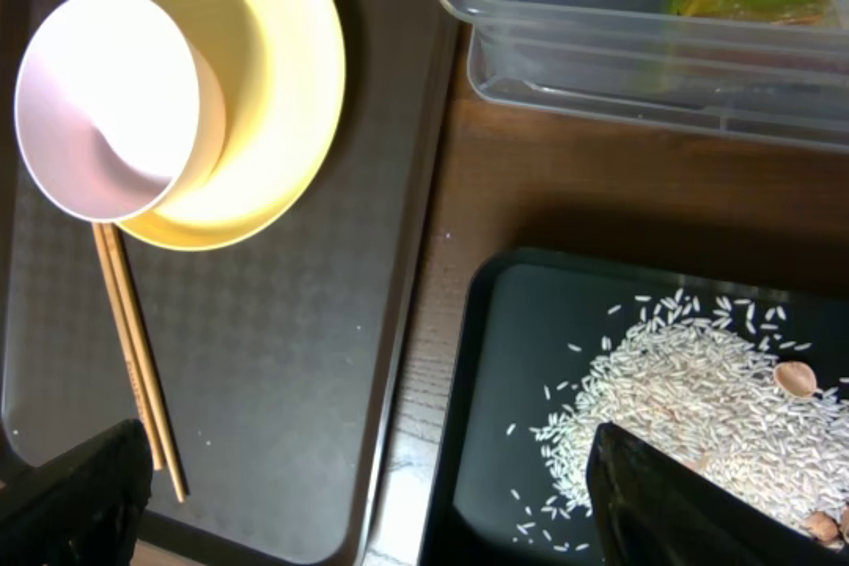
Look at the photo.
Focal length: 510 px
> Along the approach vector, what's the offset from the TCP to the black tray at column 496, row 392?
about 0.148 meters
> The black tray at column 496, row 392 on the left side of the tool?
no
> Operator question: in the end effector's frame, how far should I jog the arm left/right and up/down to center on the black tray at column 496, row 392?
right by 0.069 meters, down by 0.093 meters
